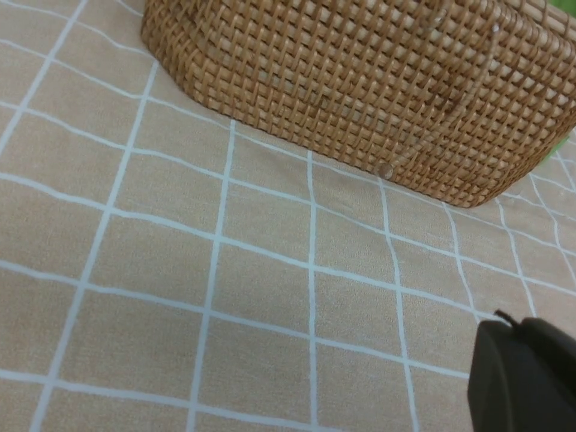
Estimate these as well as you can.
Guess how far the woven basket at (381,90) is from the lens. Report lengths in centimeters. The depth is 27.9 cm.
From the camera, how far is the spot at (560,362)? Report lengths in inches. Roughly 3.7 in.
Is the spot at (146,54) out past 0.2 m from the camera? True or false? true
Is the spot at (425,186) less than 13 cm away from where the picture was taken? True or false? false
